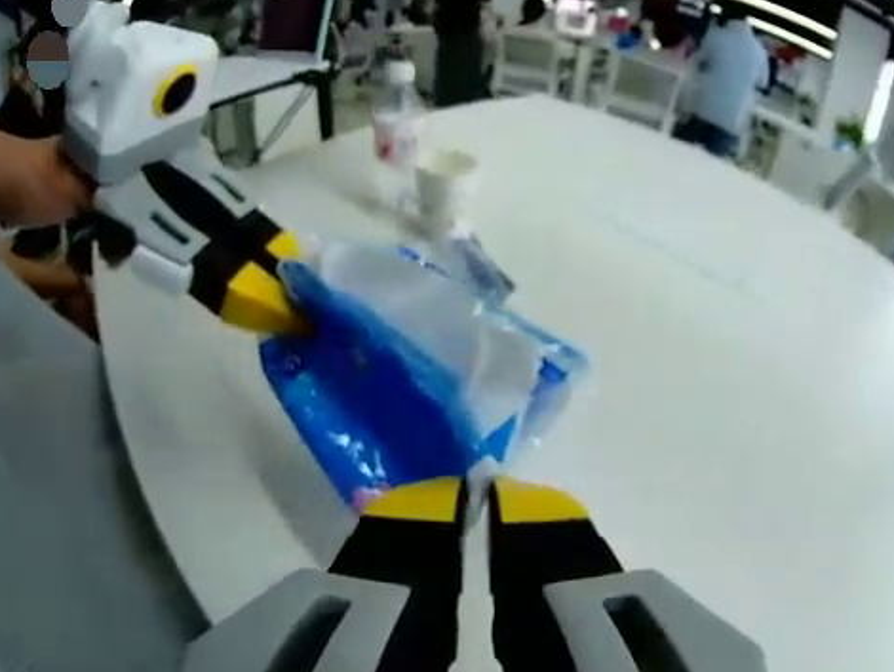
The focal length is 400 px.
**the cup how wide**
Just about 5.7 centimeters.

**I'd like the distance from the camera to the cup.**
Its depth is about 41.1 centimeters.

